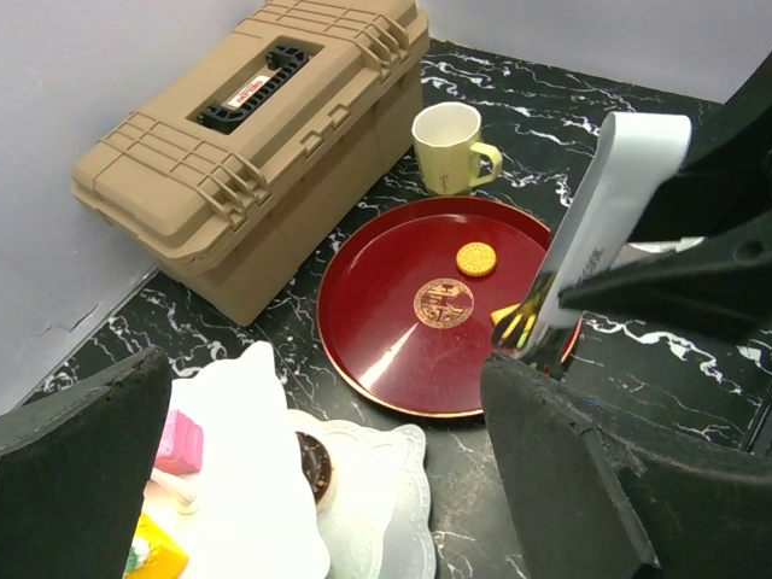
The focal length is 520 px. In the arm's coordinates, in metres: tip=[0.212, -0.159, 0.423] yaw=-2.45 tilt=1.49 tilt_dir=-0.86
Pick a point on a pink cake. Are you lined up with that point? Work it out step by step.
Pink cake: pixel (180, 451)
Going straight down, the gripper lands at: (425, 560)
Error right in the picture ≈ -0.117 m
Error up in the picture ≈ 0.025 m
Picture right, in the arm's axes = (cos(yaw), sin(yaw)) = (cos(-2.45), sin(-2.45)) = (-0.770, -0.638)
Picture up, in the arm's axes = (-sin(yaw), cos(yaw)) = (0.638, -0.770)
Move = error right × picture right + error up × picture up = -0.117 × (-0.770, -0.638) + 0.025 × (0.638, -0.770) = (0.106, 0.055) m
Target = tip + move = (0.212, -0.159) + (0.106, 0.055) = (0.318, -0.104) m
Length of the move = √(0.106² + 0.055²) = 0.119 m
Lined up (within 0.02 m)? 0.119 ≥ 0.02, so no
